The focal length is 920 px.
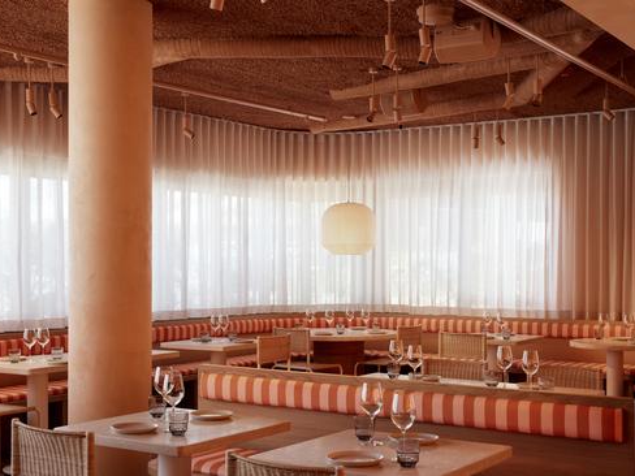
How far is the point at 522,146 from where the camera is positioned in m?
11.3

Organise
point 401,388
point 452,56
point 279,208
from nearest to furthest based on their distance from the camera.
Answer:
point 401,388, point 452,56, point 279,208

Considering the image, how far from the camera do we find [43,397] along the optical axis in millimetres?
7578

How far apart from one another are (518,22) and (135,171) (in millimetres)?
2827

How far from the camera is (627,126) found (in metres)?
10.5

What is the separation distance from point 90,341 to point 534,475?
2.92 m

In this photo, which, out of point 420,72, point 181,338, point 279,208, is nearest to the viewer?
point 420,72

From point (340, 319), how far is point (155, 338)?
2653 mm

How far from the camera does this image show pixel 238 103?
32.2 feet

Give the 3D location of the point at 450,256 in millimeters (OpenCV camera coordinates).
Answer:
(1702, 241, 11724)

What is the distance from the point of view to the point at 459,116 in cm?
1122

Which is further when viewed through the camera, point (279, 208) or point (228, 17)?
point (279, 208)

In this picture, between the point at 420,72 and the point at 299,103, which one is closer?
the point at 420,72

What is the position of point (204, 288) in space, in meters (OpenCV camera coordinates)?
(-1.37, 0.61, 11.27)

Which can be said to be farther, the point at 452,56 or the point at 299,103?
the point at 299,103

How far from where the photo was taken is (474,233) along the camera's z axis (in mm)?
11537

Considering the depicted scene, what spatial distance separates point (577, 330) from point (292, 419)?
577cm

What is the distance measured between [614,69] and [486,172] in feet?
10.3

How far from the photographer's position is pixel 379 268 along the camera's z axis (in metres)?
12.3

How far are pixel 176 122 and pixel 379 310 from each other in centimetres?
365

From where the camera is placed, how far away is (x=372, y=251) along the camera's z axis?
12.4 meters

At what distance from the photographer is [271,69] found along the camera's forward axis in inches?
351

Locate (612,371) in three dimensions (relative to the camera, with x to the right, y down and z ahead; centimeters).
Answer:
(278, 126, 862)
